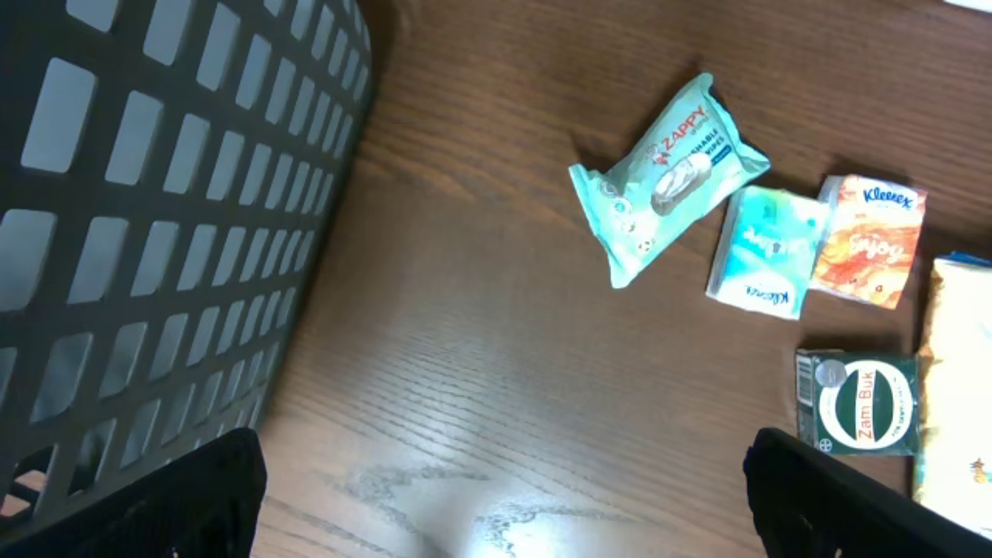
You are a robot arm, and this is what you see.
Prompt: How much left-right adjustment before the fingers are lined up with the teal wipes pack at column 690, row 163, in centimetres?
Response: Right by 11.3 cm

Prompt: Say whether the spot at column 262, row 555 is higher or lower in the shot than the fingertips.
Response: Lower

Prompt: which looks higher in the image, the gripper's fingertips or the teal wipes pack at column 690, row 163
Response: The teal wipes pack at column 690, row 163

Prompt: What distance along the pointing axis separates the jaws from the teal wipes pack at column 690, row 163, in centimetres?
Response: 22.6 cm

